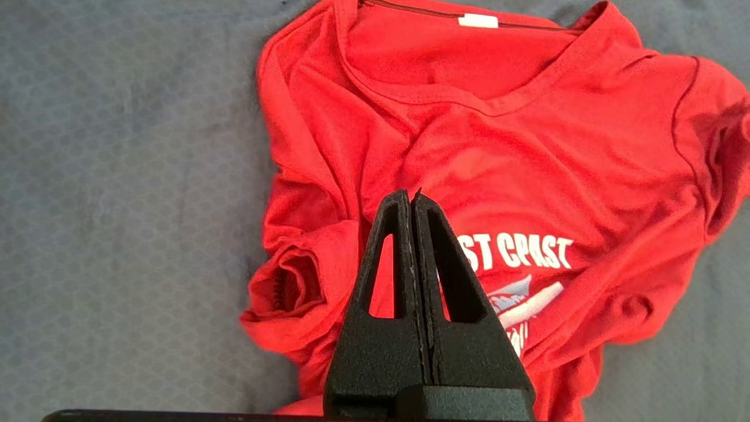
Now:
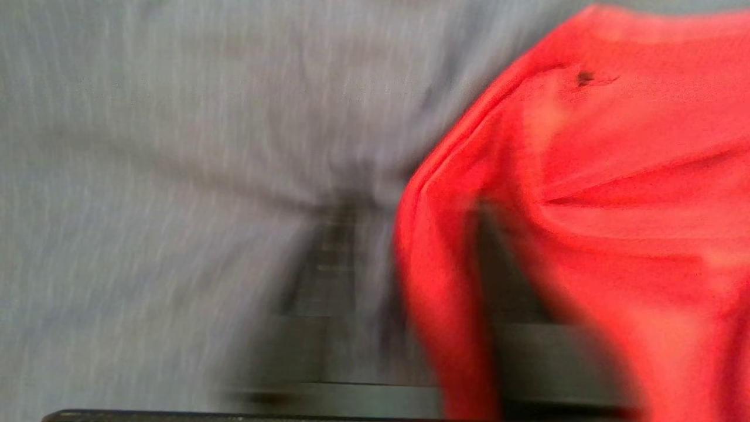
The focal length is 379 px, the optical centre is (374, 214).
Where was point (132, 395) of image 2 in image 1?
[97, 126]
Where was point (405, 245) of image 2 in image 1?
[258, 76]
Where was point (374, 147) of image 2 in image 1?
[248, 26]
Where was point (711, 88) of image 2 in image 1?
[410, 35]
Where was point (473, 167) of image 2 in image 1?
[297, 47]
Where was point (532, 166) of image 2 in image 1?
[323, 51]
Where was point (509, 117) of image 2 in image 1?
[317, 26]
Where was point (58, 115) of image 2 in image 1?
out of view
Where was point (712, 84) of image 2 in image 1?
[411, 33]
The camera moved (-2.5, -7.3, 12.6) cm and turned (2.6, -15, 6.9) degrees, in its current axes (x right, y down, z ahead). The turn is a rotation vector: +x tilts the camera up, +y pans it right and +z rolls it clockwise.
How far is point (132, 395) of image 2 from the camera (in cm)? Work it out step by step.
Match in image 1: (97, 126)
Lens distortion: small
Corrected for the turn = (97, 126) rotated by (-2.6, 15, -6.9) degrees = (222, 178)
Shift in y = 178 − 395 = -217 px
Pixels from centre = 178 − 214 = -36 px
Depth = (focal length × move down − pixels from centre × move ahead) ÷ shift = (379 × (-7.3) − (-36) × 12.6) ÷ (-217) = (-2766.7 − (-453.6)) ÷ (-217) = -2313.1 ÷ (-217) = 10.7 cm
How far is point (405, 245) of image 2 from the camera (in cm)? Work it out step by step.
Match in image 1: (258, 76)
Lens distortion: small
Corrected for the turn = (258, 76) rotated by (-2.6, 15, -6.9) degrees = (348, 109)
Shift in y = 109 − 245 = -136 px
Pixels from centre = 109 − 214 = -105 px
Depth = (focal length × move down − pixels from centre × move ahead) ÷ shift = (379 × (-7.3) − (-105) × 12.6) ÷ (-136) = (-2766.7 − (-1323)) ÷ (-136) = -1443.7 ÷ (-136) = 10.6 cm
